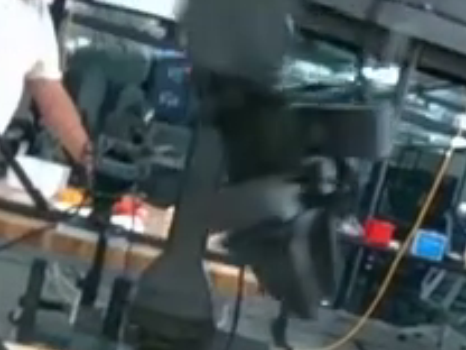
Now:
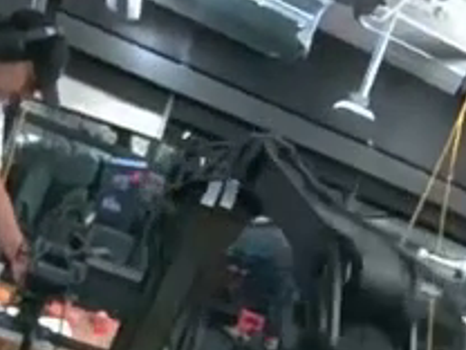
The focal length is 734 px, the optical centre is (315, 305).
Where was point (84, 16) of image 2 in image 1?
out of view
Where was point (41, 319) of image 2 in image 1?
[113, 218]
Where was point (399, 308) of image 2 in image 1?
moved
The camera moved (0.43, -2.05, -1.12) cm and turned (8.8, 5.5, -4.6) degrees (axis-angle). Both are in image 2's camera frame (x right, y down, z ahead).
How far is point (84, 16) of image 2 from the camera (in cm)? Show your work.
Match in image 1: out of view, so can't triangulate
Depth ~ 450.7 cm
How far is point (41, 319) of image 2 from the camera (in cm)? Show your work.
Match in image 1: (113, 218)
Lens distortion: small
Without the rotation = (113, 218) rotated by (-8.8, -5.5, 4.6) degrees = (40, 311)
Parallax in y = 311 - 319 = -8 px, too small to triangulate
Depth ~ 171.2 cm
